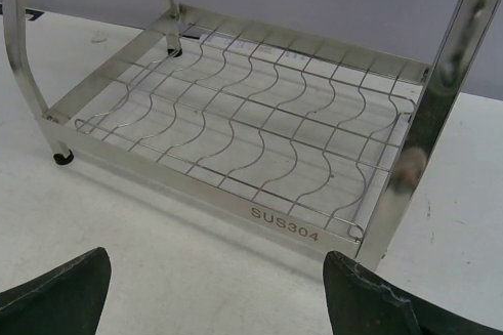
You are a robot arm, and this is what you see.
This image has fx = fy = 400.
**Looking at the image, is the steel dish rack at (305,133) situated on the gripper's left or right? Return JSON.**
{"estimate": "right"}

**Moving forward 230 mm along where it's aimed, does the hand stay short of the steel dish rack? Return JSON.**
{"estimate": true}

